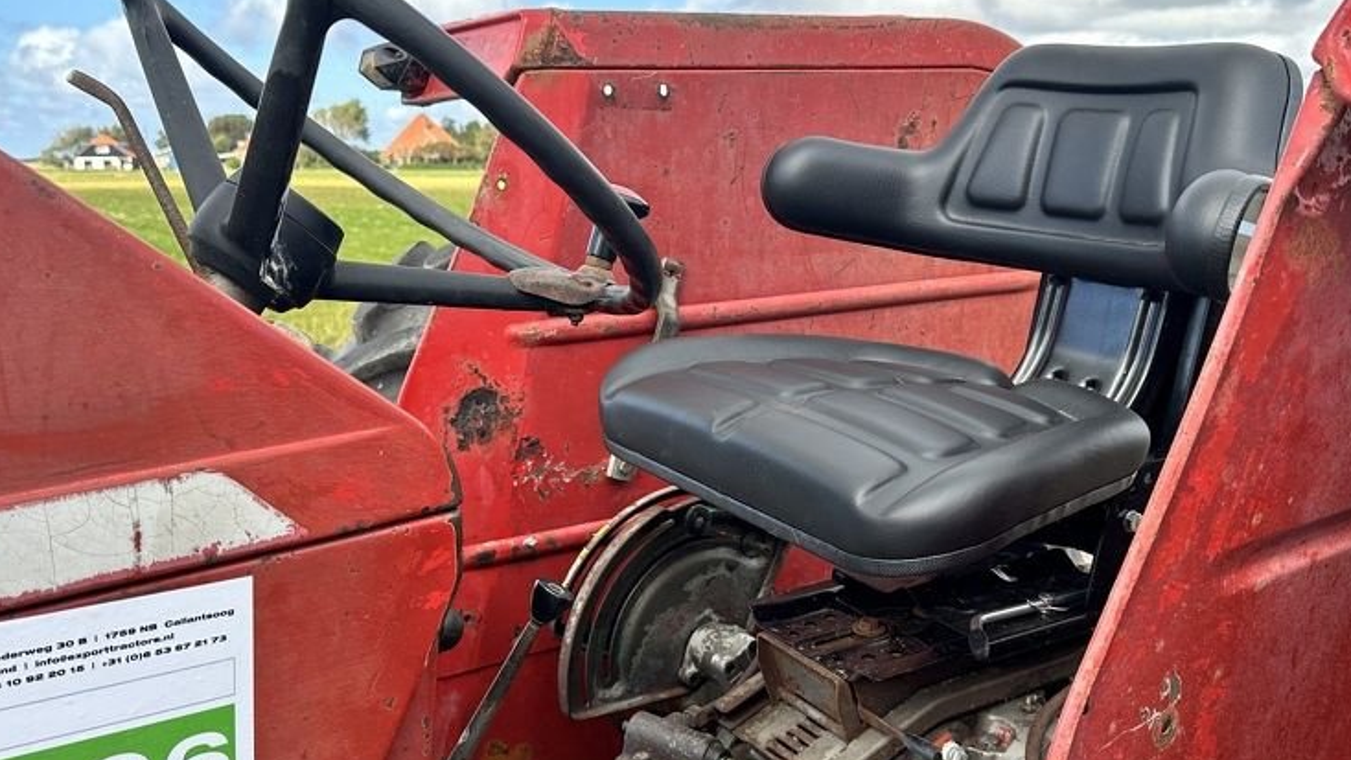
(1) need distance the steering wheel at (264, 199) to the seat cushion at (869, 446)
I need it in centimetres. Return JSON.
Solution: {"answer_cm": 55}
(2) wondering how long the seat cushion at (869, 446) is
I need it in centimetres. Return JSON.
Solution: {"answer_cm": 44}
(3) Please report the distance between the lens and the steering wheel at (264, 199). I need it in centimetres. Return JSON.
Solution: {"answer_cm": 129}
